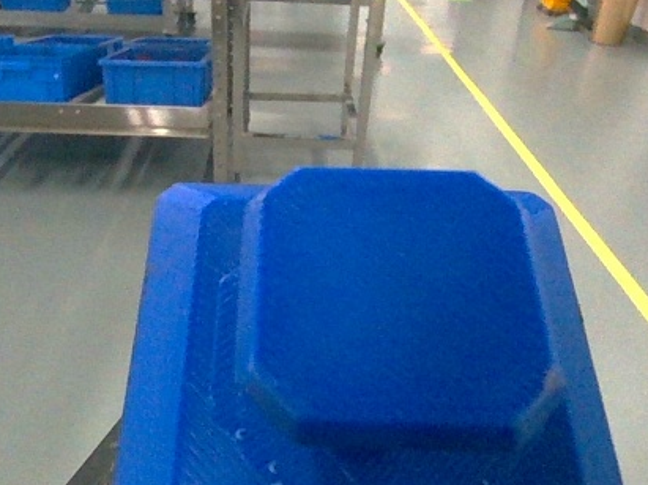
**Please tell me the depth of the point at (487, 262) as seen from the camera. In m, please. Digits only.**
0.065

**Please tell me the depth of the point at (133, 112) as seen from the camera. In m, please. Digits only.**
2.112

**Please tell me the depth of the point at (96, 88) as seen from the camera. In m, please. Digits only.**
2.315

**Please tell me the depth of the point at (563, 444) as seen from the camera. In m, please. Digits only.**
0.068

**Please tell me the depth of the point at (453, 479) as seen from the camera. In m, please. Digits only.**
0.065

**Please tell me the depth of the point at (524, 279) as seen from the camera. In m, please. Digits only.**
0.064

